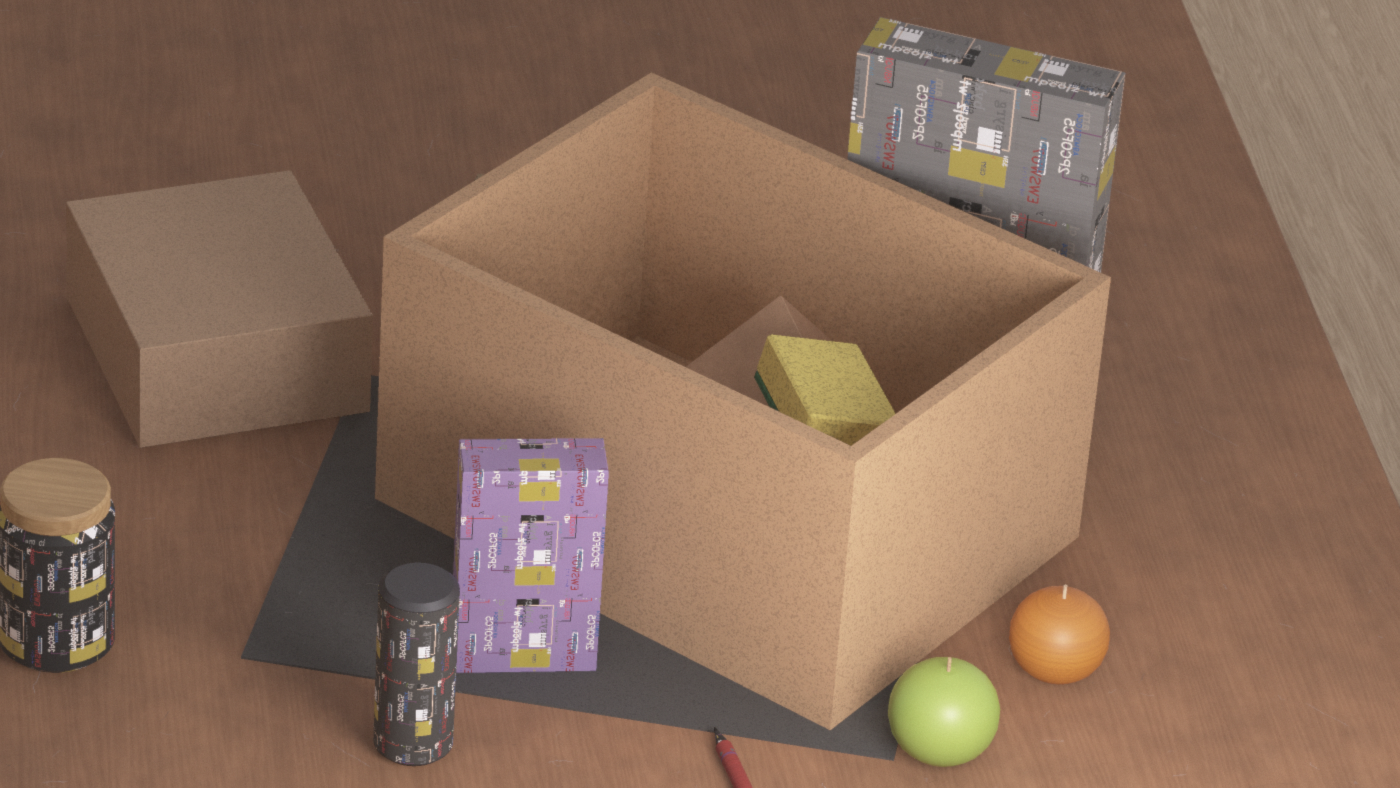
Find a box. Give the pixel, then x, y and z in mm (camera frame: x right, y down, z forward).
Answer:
[529, 553], at (-114, 107, 3573)

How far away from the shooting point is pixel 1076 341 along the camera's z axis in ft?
12.050

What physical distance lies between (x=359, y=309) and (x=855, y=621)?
48.7 centimetres

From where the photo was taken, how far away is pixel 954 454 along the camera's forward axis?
3587 mm

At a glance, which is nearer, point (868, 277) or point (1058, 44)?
point (868, 277)

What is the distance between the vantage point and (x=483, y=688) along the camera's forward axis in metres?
3.612

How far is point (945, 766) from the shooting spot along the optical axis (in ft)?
11.677

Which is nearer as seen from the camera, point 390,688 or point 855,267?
point 390,688

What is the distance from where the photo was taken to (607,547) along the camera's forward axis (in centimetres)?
365.7

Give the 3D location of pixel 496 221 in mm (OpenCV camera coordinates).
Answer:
(-143, -121, 3749)

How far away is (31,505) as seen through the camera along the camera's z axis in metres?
3.536

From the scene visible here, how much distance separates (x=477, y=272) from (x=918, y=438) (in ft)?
1.086

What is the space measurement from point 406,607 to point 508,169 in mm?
411

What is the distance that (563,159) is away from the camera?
149.21 inches

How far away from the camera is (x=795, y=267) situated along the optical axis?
3842 millimetres

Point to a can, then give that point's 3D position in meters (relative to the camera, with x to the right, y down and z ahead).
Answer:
(416,664), at (-0.185, 0.176, 3.487)

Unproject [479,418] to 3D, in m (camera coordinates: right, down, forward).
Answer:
(-0.152, 0.017, 3.682)

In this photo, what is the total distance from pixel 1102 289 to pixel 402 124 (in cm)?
75.4

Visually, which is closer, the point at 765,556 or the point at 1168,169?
the point at 765,556
